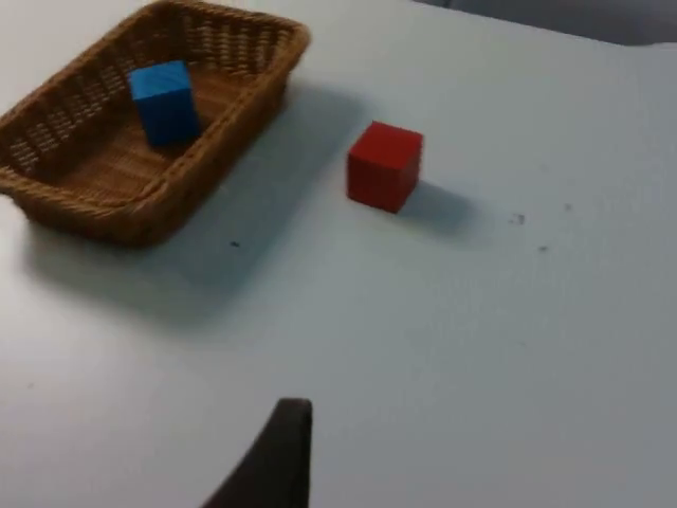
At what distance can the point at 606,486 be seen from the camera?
1.280 ft

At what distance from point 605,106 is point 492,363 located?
0.33m

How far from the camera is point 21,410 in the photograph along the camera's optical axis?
447mm

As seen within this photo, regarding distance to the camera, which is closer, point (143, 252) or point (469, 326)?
point (469, 326)

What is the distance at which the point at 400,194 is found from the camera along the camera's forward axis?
1.775 ft

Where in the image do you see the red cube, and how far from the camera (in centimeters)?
(383, 164), 52.0 centimeters

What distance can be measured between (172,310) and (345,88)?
12.58 inches

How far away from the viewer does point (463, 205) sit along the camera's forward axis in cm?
55.5

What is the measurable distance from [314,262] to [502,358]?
0.17 meters

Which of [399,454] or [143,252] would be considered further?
[143,252]

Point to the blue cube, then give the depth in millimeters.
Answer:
(164, 100), 580 millimeters

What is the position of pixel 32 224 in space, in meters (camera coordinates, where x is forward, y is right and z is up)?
(0.569, -0.266, 0.042)

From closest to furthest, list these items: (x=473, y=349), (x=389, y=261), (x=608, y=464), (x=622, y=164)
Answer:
1. (x=608, y=464)
2. (x=473, y=349)
3. (x=389, y=261)
4. (x=622, y=164)

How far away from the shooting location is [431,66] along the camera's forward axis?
700 millimetres

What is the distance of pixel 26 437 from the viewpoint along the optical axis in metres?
0.43

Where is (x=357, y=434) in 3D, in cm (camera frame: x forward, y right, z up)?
(42.0, 1.3, -10.5)

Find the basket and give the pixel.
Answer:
[229, 95]

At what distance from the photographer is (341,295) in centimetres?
49.7

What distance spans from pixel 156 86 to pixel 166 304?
8.32 inches

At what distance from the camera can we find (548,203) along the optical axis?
1.810ft
